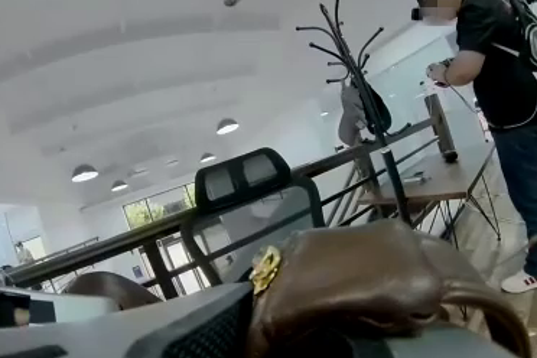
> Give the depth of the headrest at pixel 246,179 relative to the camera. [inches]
Around 31.7 inches.
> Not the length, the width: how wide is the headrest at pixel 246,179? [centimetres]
Around 17.2 centimetres.
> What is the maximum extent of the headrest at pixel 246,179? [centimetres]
Around 34.6 centimetres.
